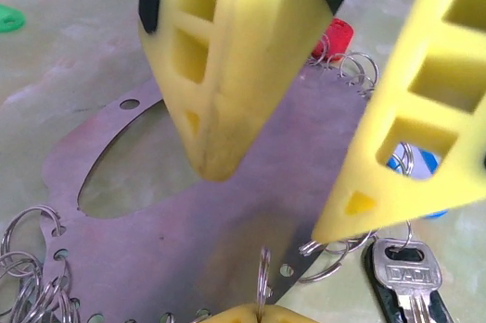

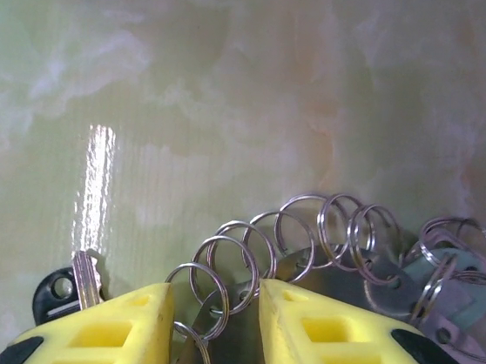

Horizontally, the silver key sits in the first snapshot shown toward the right.
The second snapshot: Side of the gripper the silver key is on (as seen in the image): left
